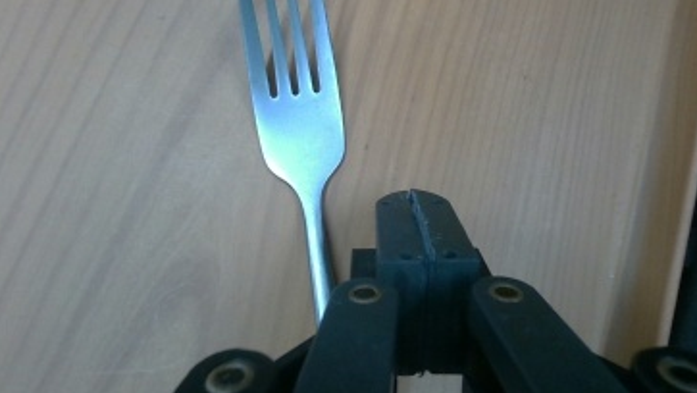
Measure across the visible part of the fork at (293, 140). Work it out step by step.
True size ≈ 2.3 cm
Edge pixels: (262, 145), (344, 133)
Size in pixels = √((344 - 262)² + (145 - 133)²) = 83 px
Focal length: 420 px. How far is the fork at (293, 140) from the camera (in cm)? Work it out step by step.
Distance = focal length · true size / size in pixels = 420 · 2.3 / 83 = 11.6 cm
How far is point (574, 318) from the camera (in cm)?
12.2
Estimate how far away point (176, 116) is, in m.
0.118
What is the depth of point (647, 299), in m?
0.121
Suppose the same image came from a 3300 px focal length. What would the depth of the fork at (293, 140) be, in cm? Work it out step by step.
Distance = focal length · true size / size in pixels = 3300 · 2.3 / 83 = 91.4 cm
